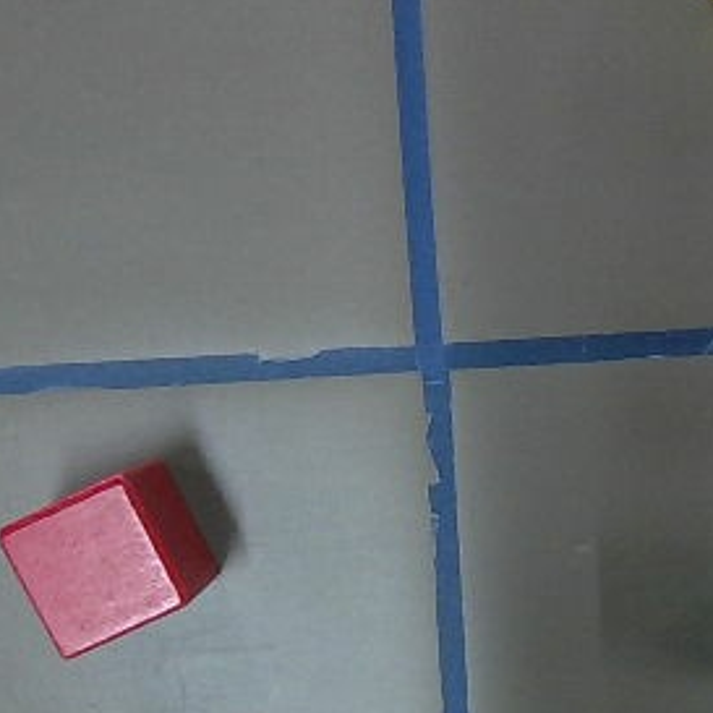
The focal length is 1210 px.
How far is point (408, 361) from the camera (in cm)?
44.1
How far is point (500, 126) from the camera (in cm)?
42.8
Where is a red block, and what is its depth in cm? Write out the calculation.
Pixel: (116, 557)
Edge pixels: (28, 597), (192, 520)
Size in the image = sqrt((192 - 28)^2 + (597 - 520)^2) = 181 px
Actual size: about 6.1 cm
Depth = focal length * actual size / size in the image = 1210 * 6.1 / 181 = 40.8 cm
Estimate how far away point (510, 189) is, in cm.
43.2
